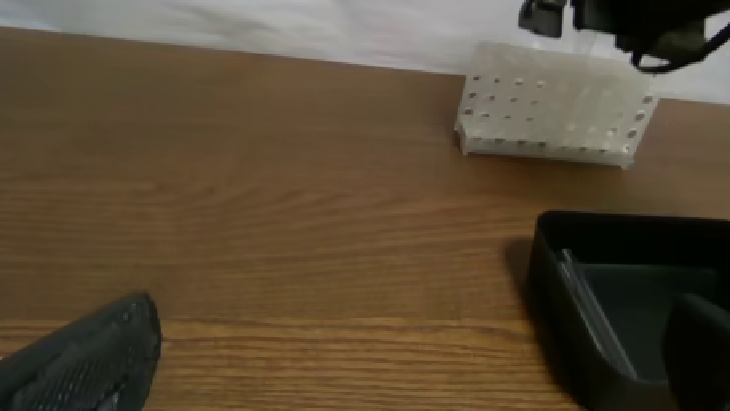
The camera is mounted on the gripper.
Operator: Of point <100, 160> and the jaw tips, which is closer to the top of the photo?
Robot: Point <100, 160>
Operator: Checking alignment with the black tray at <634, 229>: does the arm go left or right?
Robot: Right
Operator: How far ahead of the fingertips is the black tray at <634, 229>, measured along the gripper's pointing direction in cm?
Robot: Roughly 24.0 centimetres
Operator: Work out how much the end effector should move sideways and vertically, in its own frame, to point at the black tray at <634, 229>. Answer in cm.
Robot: 15.8 centimetres right, 15.5 centimetres down
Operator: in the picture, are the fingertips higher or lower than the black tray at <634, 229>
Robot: Lower
